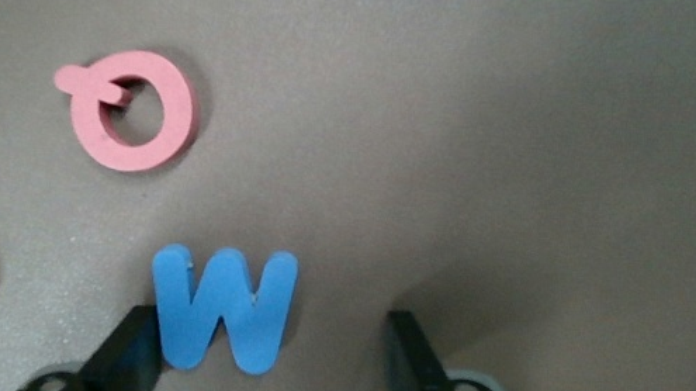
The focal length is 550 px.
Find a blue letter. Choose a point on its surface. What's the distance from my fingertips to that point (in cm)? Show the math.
Where the fingertips would meet: at (272, 345), depth ≈ 16.4 cm
Blue letter: at (225, 305), depth ≈ 14.3 cm
Ahead = object depth - fingertip depth = 14.3 - 16.4 = -2.1 cm
Right of the fingertips ≈ -1.1 cm
Down from the fingertips ≈ -1.9 cm
Distance = sqrt(ahead^2 + right^2 + down^2) = sqrt((-2.1)^2 + (-1.1)^2 + (-1.9)^2) = 3.0 cm
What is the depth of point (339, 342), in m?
0.148
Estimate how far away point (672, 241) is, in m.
0.146
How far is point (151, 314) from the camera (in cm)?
14.8
